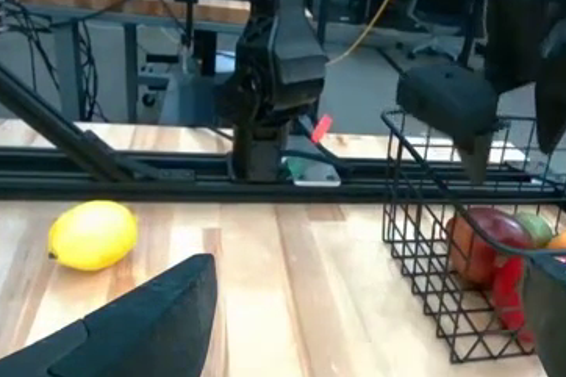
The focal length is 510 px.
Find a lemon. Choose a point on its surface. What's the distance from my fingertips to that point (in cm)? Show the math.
Where the fingertips would meet: pixel (384, 283), depth ≈ 10.9 cm
Lemon: pixel (94, 230), depth ≈ 38.2 cm
Forward = object depth - fingertip depth = 38.2 - 10.9 = 27.3 cm
Right of the fingertips ≈ -19.1 cm
Down from the fingertips ≈ 0.7 cm
Distance = √(forward² + right² + down²) = √(27.3² + (-19.1)² + 0.7²) = 33.3 cm
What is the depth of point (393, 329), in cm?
39.5
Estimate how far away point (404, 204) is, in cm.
55.0
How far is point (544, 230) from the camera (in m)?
0.475
